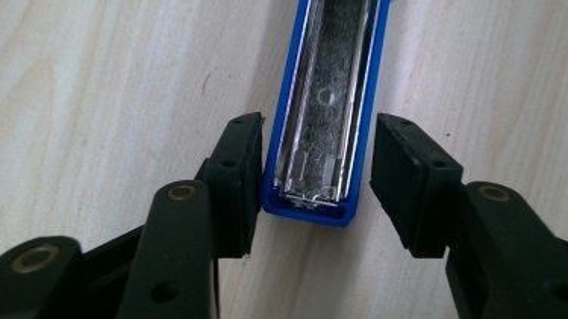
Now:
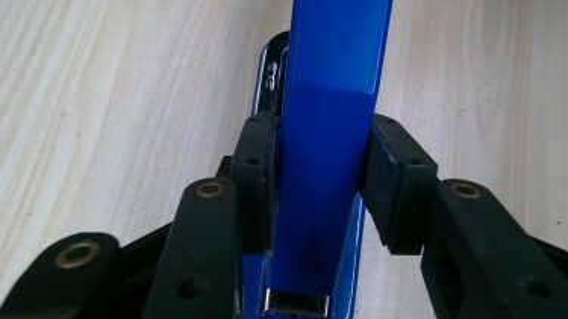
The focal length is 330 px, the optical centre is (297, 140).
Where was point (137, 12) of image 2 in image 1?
out of view
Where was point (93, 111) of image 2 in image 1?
out of view
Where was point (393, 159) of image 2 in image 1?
on the gripper
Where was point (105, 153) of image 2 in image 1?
out of view
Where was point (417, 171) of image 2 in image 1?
on the gripper
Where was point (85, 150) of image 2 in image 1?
out of view
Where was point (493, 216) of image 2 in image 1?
on the gripper
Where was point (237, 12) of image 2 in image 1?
out of view
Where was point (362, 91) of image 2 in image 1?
moved
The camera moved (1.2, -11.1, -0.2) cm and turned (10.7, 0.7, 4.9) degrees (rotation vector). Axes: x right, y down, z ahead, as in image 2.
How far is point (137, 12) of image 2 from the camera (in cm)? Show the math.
Same point in image 1: out of view, so can't triangulate
Depth by eye ≈ 17.5 cm
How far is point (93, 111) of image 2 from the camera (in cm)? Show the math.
Same point in image 1: out of view, so can't triangulate
Depth by eye ≈ 15.9 cm
